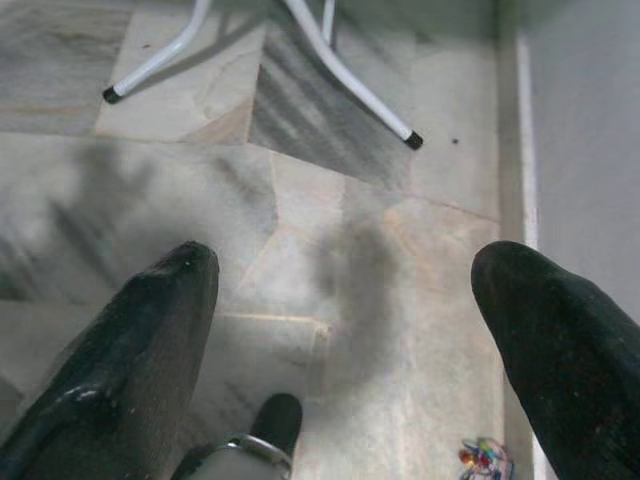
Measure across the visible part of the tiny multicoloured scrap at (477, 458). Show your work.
Real size ~ 7.7 cm
Edge pixels: (459, 458), (510, 458)
Size in the image = 510 - 459 = 51 px
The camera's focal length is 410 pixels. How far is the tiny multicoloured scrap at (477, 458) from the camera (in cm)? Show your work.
Depth = focal length * real size / size in the image = 410 * 7.7 / 51 = 61.9 cm
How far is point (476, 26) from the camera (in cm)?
88.9
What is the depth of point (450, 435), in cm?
64.4
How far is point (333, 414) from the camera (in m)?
0.646
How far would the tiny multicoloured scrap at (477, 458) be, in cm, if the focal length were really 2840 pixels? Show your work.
Depth = focal length * real size / size in the image = 2840 * 7.7 / 51 = 428.8 cm
